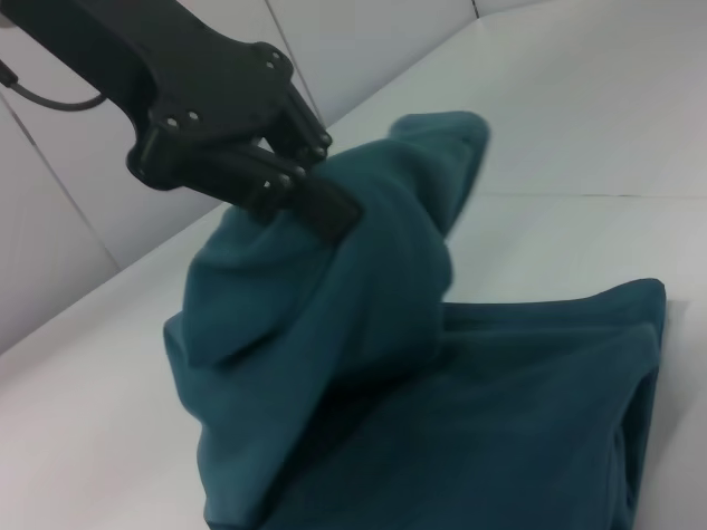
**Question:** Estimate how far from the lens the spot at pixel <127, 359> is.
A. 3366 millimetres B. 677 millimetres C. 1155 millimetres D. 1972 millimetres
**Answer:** B. 677 millimetres

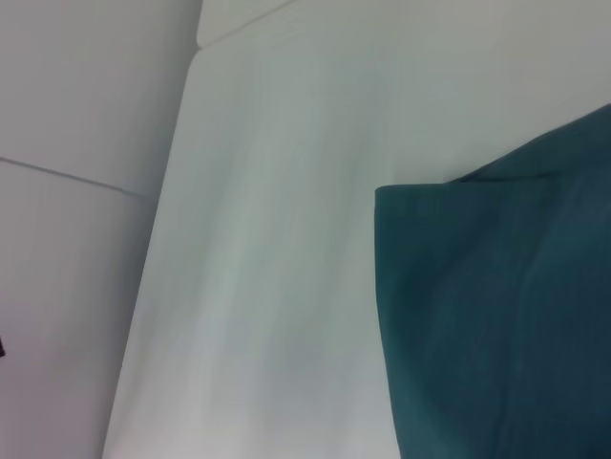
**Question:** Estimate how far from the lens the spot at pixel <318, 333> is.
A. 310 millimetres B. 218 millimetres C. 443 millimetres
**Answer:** C. 443 millimetres

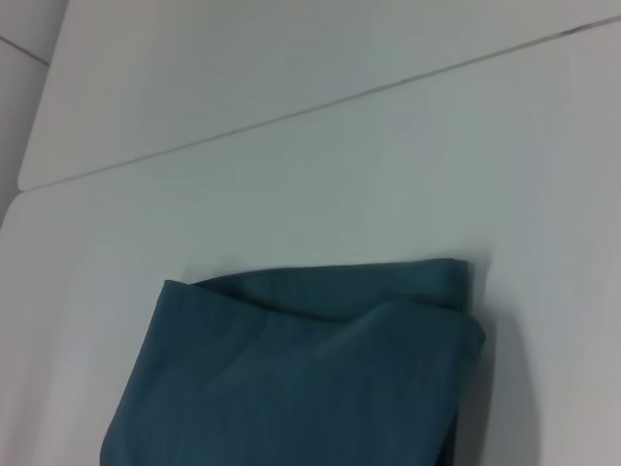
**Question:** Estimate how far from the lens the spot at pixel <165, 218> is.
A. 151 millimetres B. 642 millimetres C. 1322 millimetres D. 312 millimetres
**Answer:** B. 642 millimetres

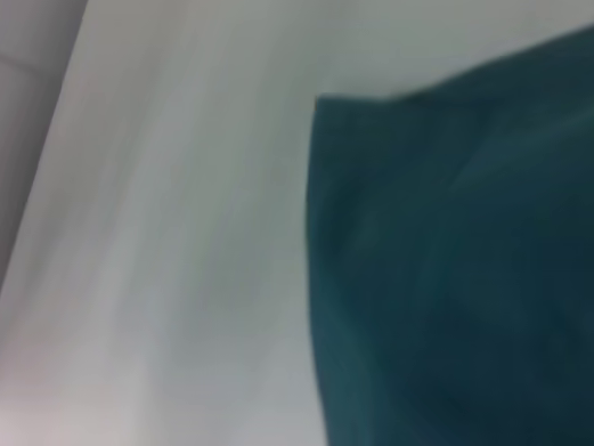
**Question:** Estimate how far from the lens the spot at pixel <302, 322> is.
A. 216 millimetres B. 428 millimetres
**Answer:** B. 428 millimetres

